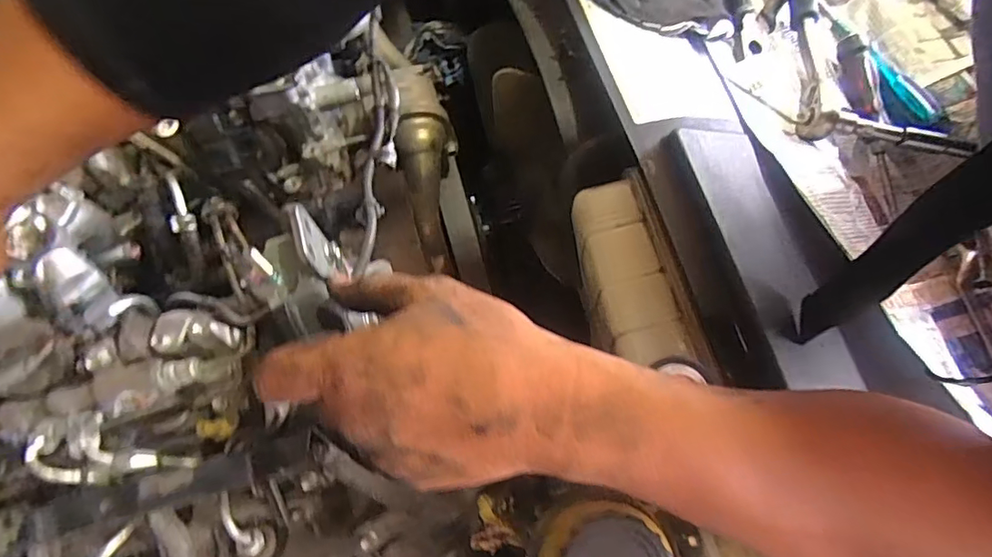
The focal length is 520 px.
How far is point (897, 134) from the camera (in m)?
0.434
